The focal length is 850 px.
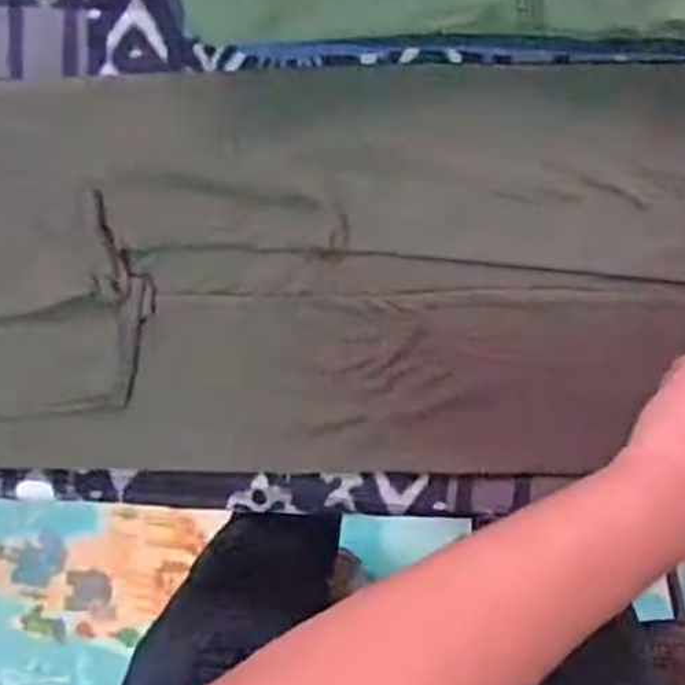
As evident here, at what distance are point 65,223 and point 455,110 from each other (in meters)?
0.289

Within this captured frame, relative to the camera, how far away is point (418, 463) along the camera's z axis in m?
0.614

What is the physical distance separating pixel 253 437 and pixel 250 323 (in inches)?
3.32

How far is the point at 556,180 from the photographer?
0.549 meters

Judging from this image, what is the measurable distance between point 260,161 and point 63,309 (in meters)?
0.183

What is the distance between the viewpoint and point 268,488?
0.656m

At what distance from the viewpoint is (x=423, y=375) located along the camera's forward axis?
601 millimetres

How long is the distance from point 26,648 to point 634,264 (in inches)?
60.17

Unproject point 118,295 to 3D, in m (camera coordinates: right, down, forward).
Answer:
(-0.151, -0.035, 0.654)

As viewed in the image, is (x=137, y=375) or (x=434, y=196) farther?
(x=137, y=375)

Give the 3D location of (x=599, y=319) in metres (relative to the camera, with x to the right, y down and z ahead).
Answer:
(0.174, -0.016, 0.552)

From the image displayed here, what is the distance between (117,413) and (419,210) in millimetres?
275

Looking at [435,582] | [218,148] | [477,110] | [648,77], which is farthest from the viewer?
[218,148]

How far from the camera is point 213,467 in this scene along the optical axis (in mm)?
666

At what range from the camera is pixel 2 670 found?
5.690 feet

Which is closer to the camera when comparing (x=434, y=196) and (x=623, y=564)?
(x=623, y=564)

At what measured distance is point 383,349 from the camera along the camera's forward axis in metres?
0.606

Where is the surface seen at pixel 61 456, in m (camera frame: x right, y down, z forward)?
(-0.201, 0.083, 0.706)

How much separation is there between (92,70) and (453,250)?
0.929ft

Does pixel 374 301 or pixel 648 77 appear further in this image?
pixel 374 301

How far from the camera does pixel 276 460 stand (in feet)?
2.129

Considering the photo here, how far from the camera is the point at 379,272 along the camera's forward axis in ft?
1.965

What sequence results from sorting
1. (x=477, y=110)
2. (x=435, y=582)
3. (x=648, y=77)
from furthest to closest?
(x=477, y=110)
(x=648, y=77)
(x=435, y=582)
